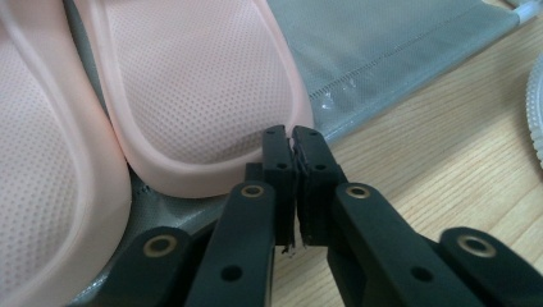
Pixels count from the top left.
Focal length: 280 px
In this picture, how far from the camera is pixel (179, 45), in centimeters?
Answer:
Around 12.4cm
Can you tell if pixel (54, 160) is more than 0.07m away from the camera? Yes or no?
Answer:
Yes
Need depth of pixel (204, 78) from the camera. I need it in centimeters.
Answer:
Around 11.7cm
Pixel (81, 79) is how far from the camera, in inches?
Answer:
Around 4.6in
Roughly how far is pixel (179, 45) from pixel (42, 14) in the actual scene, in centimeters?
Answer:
Around 6.1cm
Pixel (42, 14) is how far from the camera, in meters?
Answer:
Around 0.122m
